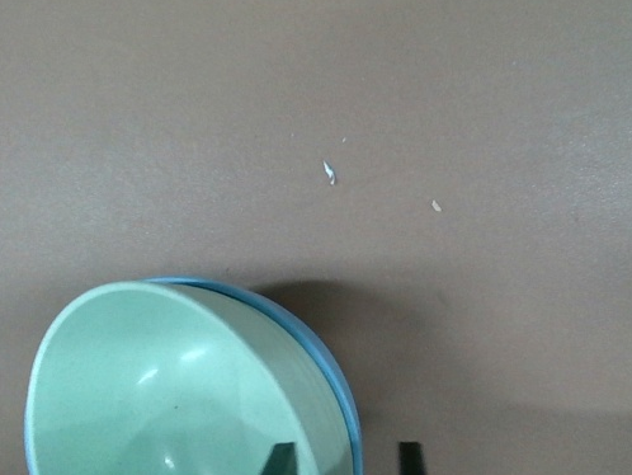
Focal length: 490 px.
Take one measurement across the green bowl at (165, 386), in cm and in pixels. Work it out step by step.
Physical size ~ 11.7 cm
Edges: (26, 400), (352, 461)
Size in the image = sqrt((352 - 26)**2 + (461 - 400)**2) = 332 px
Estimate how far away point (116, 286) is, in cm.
15.5
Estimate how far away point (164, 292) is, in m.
0.149
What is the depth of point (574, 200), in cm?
19.4
